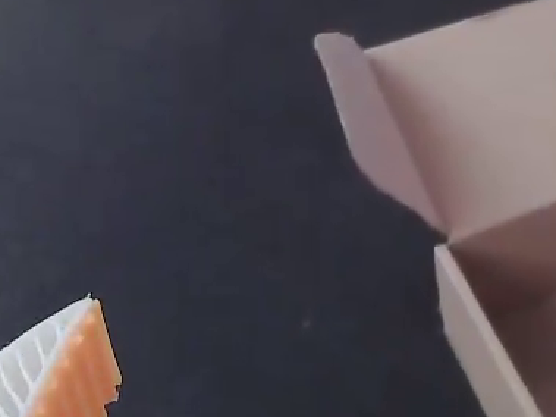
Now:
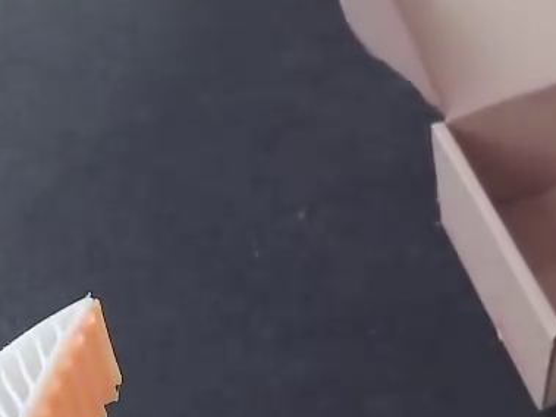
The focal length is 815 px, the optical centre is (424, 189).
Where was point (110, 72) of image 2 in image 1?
[113, 169]
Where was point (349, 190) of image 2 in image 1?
[353, 298]
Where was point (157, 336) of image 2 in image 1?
out of view
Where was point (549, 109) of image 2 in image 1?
[549, 226]
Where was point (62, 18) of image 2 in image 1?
[63, 108]
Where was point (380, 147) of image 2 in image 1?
[382, 255]
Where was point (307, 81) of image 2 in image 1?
[309, 185]
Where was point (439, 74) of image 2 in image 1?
[441, 195]
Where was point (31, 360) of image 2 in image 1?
on the gripper
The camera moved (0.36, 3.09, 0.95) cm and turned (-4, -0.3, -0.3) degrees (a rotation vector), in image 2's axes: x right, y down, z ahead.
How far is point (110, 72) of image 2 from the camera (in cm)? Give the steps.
Same point in image 1: (113, 169)
Lens distortion: too large to triangulate
Depth ~ 55.6 cm
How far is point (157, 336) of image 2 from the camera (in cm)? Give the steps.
Same point in image 1: out of view, so can't triangulate
Depth ~ 42.5 cm
